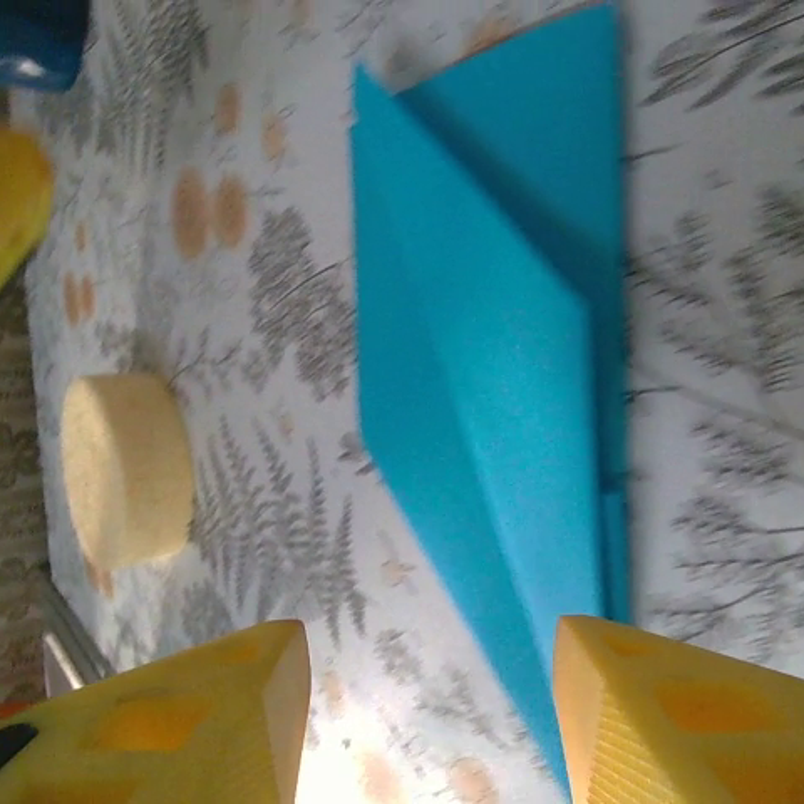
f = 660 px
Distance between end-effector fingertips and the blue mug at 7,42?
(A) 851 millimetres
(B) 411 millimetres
(B)
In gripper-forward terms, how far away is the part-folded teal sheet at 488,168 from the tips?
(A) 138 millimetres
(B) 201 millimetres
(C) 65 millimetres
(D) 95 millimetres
(D)
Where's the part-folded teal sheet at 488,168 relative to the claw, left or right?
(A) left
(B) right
(B)
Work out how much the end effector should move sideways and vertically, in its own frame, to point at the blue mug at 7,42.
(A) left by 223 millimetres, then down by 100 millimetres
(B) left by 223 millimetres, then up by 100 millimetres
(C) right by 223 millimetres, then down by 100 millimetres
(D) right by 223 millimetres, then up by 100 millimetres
(B)
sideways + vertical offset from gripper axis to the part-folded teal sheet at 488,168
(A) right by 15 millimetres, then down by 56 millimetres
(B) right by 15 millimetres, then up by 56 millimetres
(B)
